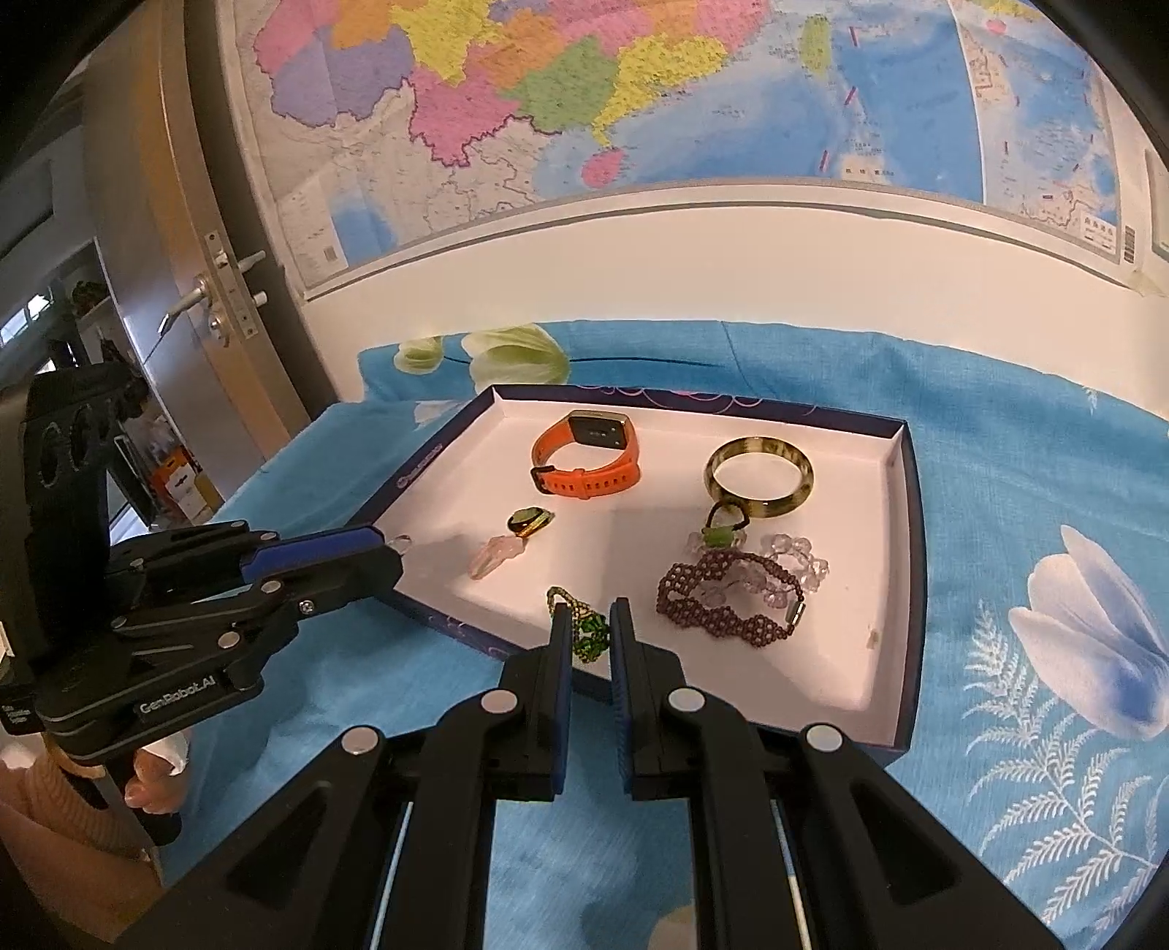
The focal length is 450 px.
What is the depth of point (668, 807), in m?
0.13
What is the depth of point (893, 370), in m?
0.25
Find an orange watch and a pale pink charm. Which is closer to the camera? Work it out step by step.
Orange watch: pixel (606, 430), depth: about 28.2 cm
Pale pink charm: pixel (501, 549), depth: about 23.6 cm
Depths: 23.6 < 28.2
Closer: pale pink charm
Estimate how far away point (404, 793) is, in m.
0.06
